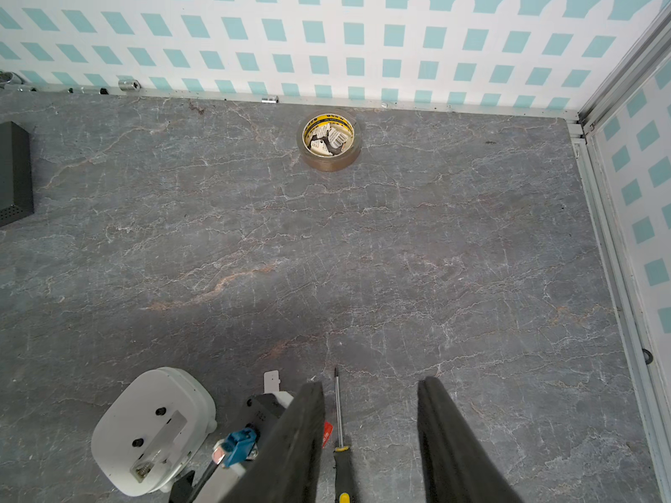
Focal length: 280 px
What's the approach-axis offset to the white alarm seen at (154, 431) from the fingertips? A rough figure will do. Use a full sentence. Measured along the approach axis, the fingertips are short of the white alarm seen at (154, 431) by 0.11 m.
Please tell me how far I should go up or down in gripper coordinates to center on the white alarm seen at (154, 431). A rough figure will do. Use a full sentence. The TCP, moving up or down in the gripper's own frame to center on the white alarm seen at (154, 431), needs to go 0.20 m down.
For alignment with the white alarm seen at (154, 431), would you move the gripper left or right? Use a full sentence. The lateral correction needed for the white alarm seen at (154, 431) is to the left.
